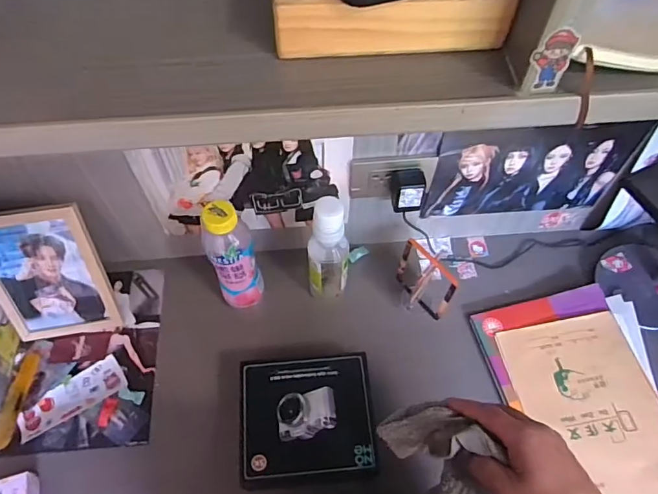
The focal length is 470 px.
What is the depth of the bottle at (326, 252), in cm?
67.9
